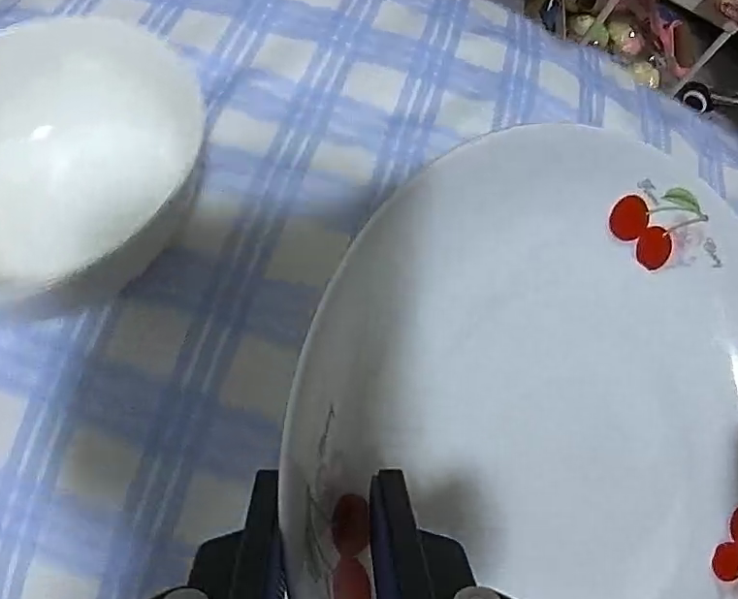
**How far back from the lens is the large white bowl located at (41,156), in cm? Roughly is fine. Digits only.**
23

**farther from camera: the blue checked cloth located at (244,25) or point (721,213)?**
blue checked cloth located at (244,25)

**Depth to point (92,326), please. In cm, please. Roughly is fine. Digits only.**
23

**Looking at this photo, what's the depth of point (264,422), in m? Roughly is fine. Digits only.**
0.23

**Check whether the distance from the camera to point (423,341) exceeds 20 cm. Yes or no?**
no

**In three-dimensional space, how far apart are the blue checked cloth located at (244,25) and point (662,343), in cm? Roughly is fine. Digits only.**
26

